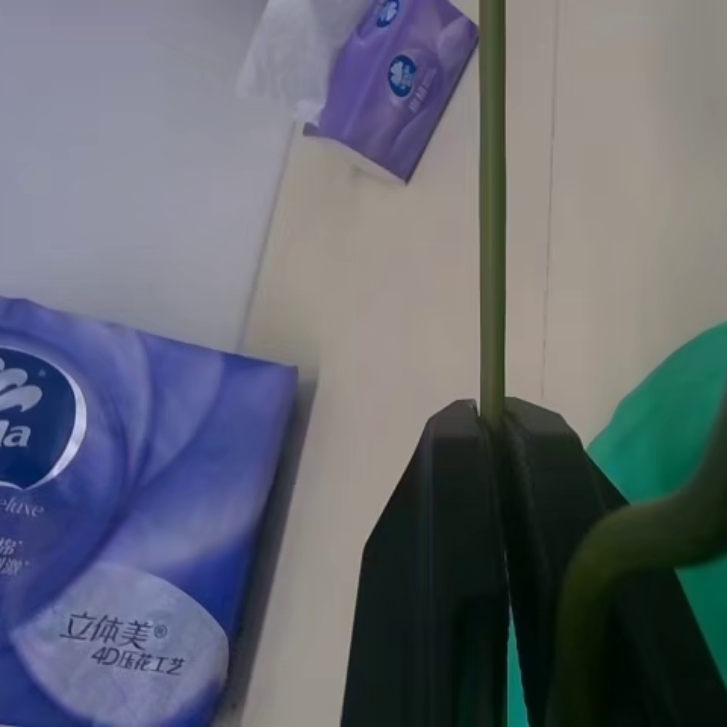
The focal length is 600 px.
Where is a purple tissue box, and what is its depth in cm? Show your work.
Location: (402, 61)
Edges: (340, 51), (445, 104)
Apparent span = sqrt((445 - 340)^2 + (104 - 51)^2) = 118 px
True span ≈ 7.9 cm
Depth = focal length * true span / apparent span = 600 * 7.9 / 118 = 40.2 cm
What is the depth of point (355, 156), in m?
0.414
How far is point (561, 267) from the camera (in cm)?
27.9
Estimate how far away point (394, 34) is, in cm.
37.9
